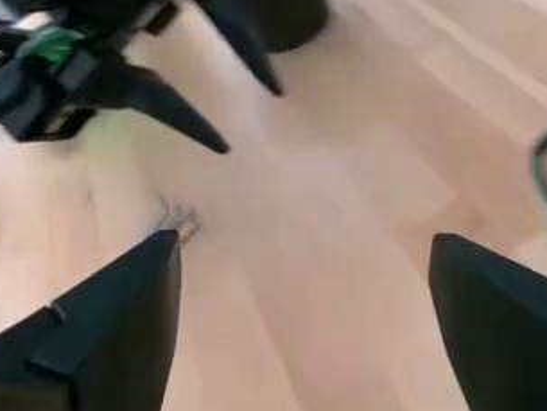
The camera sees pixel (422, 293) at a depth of 319 mm.
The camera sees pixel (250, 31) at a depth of 297 mm.
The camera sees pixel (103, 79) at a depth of 286 mm.
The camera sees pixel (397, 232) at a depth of 348 mm.
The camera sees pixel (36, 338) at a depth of 67 mm.
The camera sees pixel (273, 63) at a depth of 503 mm.
